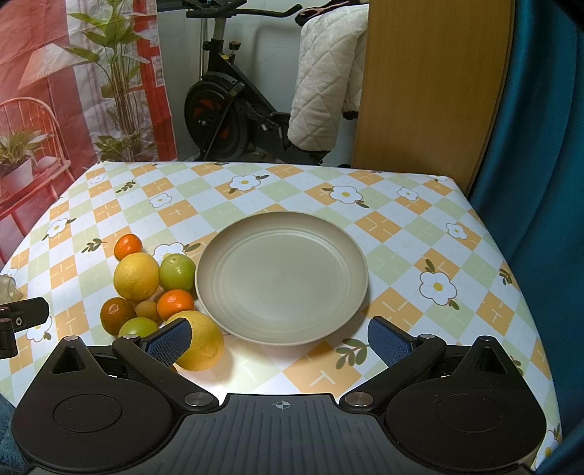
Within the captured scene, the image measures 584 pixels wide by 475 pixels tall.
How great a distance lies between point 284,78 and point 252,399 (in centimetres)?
147.6

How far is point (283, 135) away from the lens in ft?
3.375

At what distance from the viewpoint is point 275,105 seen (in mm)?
1318

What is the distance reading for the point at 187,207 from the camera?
1.400 ft

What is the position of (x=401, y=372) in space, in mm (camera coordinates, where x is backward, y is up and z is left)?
(-66, -33, -34)

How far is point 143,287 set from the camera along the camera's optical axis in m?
0.274

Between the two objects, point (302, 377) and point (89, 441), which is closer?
point (89, 441)

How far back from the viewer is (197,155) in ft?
5.064

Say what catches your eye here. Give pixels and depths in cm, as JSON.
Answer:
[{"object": "empty plate", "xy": [281, 277], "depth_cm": 32.1}, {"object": "table", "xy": [401, 227], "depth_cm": 38.8}, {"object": "lemon", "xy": [203, 341], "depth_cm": 22.1}]

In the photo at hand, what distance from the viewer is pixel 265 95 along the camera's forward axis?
1302 mm

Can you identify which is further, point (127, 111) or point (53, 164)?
point (127, 111)

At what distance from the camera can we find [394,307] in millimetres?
292

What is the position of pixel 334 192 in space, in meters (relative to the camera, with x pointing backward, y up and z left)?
(-0.449, 0.107, -0.093)

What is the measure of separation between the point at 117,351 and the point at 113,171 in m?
0.625

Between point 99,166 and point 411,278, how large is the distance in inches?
28.84

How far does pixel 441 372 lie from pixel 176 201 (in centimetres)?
45.3

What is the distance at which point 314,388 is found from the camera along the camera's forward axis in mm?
233
